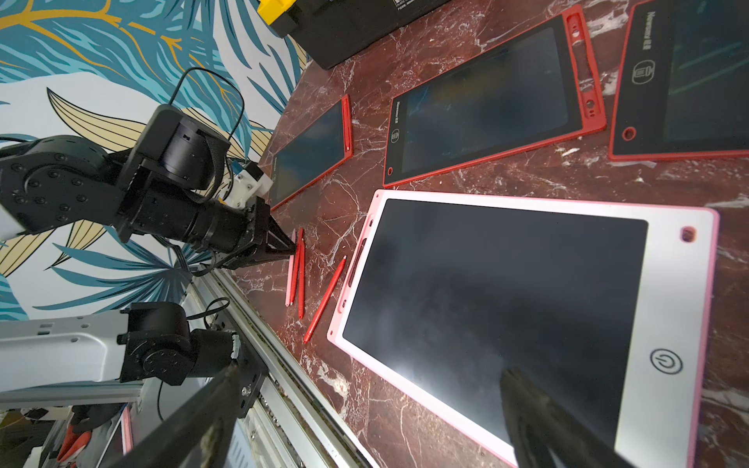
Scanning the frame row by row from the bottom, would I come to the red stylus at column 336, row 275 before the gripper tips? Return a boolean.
false
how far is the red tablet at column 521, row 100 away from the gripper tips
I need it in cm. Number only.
29.2
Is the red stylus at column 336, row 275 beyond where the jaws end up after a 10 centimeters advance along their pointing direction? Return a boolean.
true
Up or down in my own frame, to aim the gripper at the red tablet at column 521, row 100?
up
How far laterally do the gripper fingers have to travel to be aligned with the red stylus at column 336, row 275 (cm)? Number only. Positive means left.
+4.3
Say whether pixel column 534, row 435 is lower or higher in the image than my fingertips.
lower
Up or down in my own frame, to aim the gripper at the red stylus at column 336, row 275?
down
